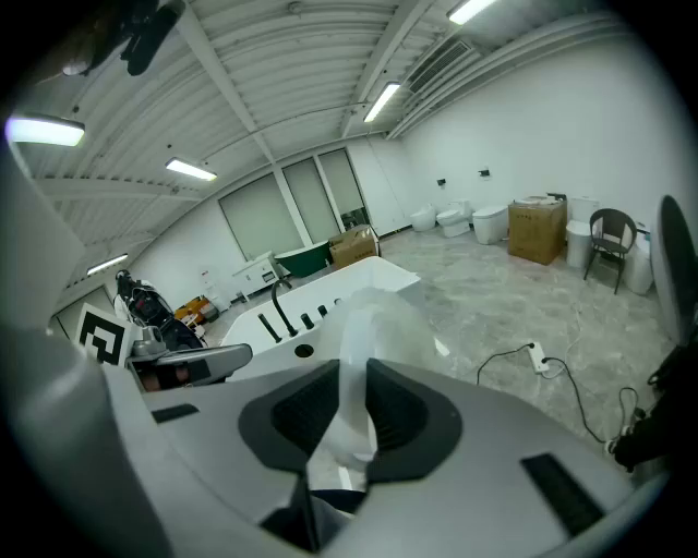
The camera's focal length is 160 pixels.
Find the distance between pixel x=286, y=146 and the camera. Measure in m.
3.02
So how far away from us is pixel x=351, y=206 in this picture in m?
4.17
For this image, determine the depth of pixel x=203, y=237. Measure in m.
3.32
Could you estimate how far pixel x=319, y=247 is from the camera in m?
3.54
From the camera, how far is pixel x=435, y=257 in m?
2.36
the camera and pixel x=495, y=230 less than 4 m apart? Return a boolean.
true
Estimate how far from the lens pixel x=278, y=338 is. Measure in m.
0.86
